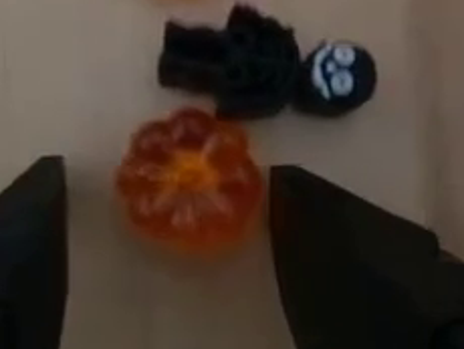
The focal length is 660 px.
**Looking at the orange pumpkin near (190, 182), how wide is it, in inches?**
0.9 inches

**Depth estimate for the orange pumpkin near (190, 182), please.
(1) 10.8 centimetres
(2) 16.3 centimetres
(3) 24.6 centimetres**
1

